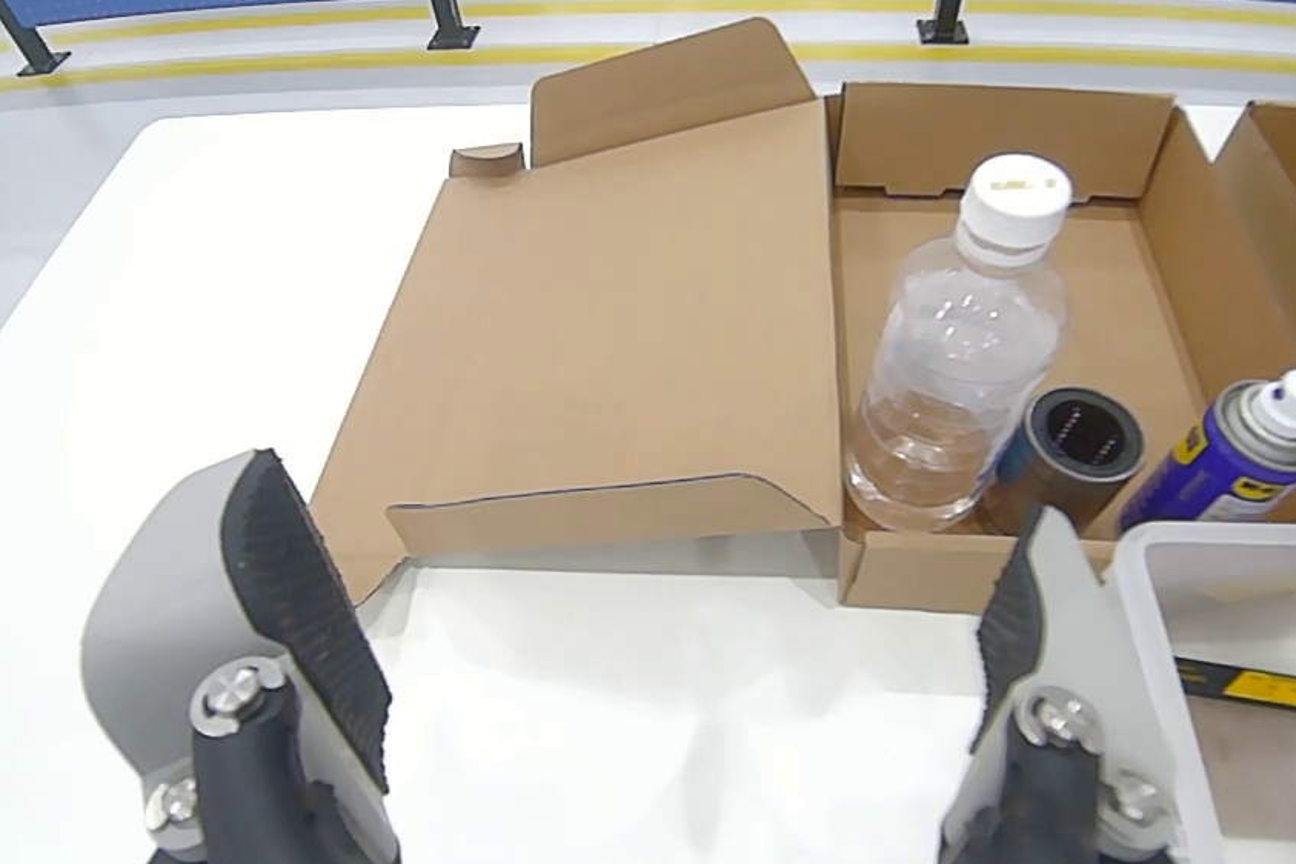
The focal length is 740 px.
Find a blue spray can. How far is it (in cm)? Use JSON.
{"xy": [1236, 455], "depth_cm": 27.8}
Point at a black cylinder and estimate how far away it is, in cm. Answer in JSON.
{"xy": [1078, 449], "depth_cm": 32.4}
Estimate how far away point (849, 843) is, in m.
0.295
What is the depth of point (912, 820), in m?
0.298
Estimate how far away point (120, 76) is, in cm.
222.5
